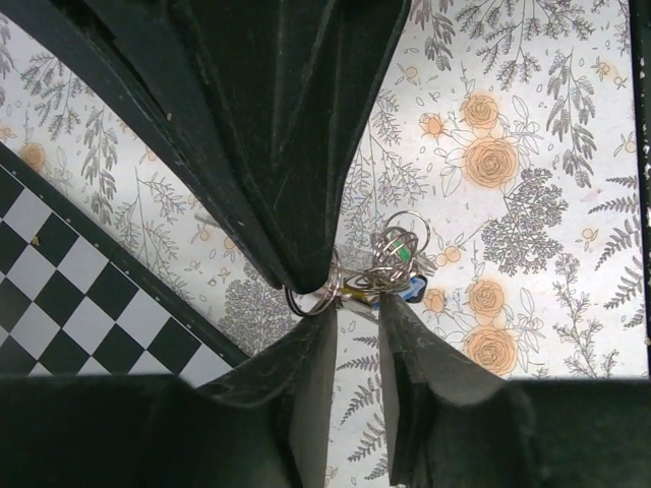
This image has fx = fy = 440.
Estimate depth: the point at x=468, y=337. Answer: Maybe 32.9 cm.
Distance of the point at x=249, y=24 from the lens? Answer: 7.6 cm, roughly.
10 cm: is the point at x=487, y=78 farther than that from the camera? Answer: Yes
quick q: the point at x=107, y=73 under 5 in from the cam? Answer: Yes
